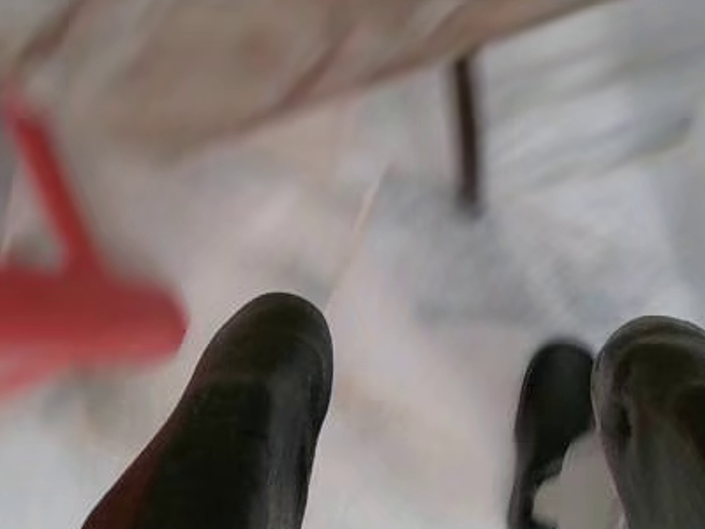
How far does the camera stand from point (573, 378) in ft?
1.935

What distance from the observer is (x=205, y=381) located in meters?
0.077

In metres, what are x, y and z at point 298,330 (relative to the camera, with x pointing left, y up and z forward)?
(0.007, -0.009, 0.094)

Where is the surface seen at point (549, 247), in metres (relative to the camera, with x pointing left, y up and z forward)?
(-0.177, 0.015, 0.629)

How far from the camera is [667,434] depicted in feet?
0.242

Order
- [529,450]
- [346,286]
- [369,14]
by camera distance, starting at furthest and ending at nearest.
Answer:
[346,286]
[529,450]
[369,14]

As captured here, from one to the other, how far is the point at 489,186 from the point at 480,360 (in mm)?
159

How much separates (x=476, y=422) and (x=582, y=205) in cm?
21.9

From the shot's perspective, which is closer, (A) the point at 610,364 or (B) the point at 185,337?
(A) the point at 610,364

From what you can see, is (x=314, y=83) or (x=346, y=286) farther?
(x=346, y=286)

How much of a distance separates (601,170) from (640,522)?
0.585m

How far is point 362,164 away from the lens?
0.662m

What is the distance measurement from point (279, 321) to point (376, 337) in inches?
22.19

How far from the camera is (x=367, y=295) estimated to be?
657mm

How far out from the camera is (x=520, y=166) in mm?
636

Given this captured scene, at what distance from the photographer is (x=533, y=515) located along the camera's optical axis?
58.4 cm

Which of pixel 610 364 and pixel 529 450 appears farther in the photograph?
pixel 529 450

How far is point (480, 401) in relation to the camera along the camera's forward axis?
2.075 feet

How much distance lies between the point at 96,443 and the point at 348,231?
12.72 inches

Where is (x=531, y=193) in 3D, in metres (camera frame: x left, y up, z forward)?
(-0.161, 0.064, 0.633)

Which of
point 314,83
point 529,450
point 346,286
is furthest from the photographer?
point 346,286

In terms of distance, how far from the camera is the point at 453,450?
2.079 ft

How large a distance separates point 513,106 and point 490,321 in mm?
196
